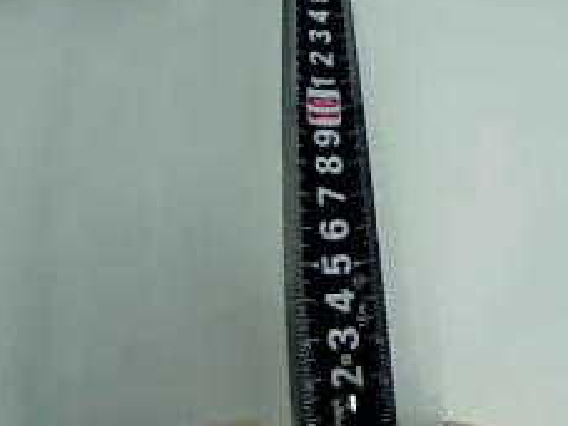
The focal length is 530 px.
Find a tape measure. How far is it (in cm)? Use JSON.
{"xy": [347, 417], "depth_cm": 12.2}
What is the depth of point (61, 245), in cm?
16.1
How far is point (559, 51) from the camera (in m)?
0.179
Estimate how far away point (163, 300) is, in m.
0.151
